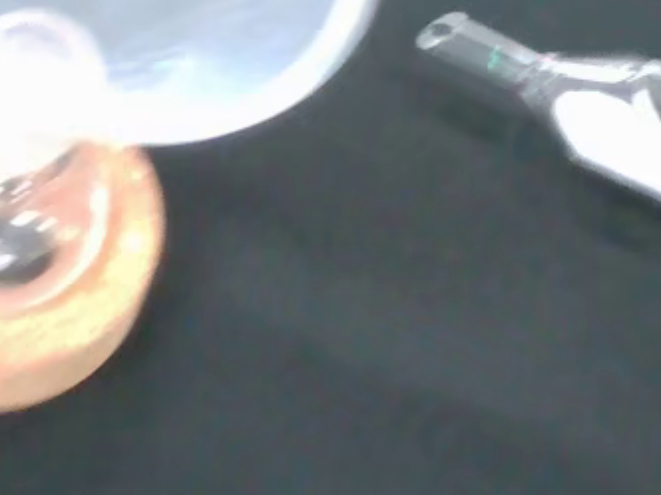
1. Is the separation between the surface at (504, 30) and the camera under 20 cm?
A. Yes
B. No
B
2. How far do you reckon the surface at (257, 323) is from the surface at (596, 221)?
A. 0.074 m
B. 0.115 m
B
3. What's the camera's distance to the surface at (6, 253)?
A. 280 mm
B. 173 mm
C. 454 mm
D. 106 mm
A
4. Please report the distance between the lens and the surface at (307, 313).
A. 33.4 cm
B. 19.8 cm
A
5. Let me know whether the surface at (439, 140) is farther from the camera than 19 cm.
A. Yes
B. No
A
